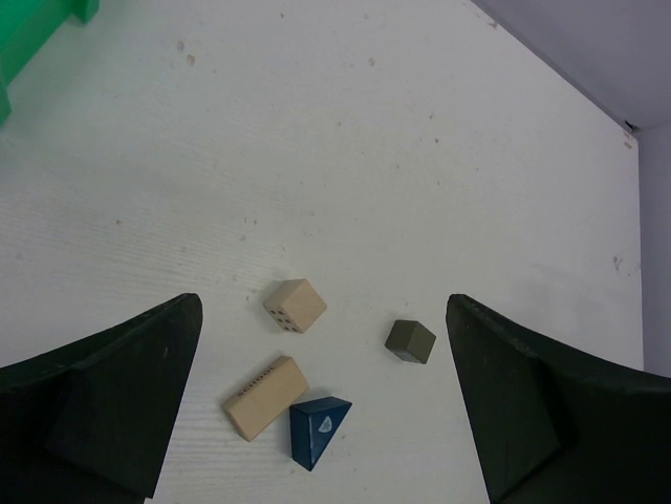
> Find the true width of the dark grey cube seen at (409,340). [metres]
Something like 0.039 metres.
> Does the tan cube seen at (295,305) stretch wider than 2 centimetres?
Yes
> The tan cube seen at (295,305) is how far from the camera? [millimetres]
Estimated at 298 millimetres.
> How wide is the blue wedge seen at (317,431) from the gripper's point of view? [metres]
I'd put it at 0.037 metres.
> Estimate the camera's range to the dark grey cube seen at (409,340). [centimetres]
Approximately 36.0 centimetres.
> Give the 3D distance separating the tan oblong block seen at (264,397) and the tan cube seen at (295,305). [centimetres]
roughly 7.0 centimetres
